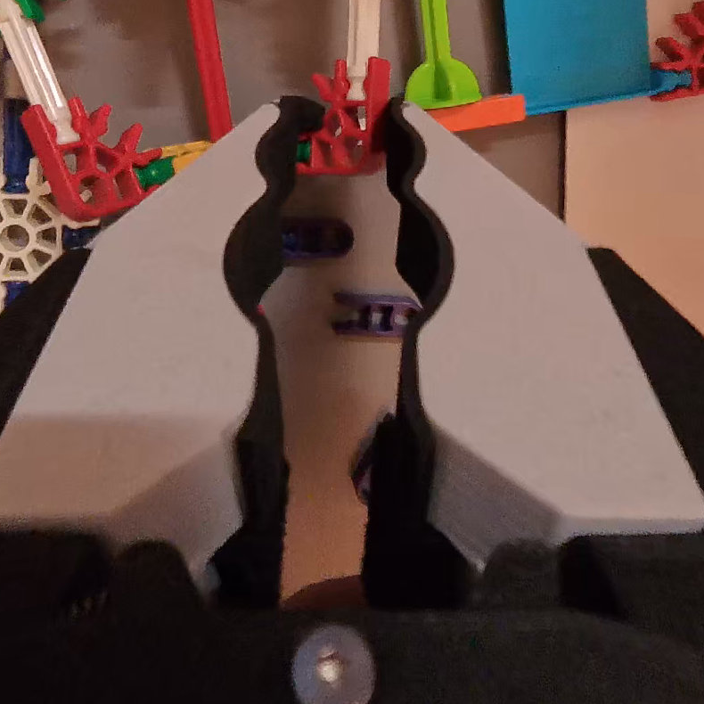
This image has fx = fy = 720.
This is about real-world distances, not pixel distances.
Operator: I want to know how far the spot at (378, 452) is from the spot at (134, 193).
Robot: 9.9 cm
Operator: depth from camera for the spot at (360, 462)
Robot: 20.5 cm
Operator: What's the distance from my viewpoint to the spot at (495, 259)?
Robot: 9.2 cm
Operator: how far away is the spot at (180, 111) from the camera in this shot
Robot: 16.7 cm
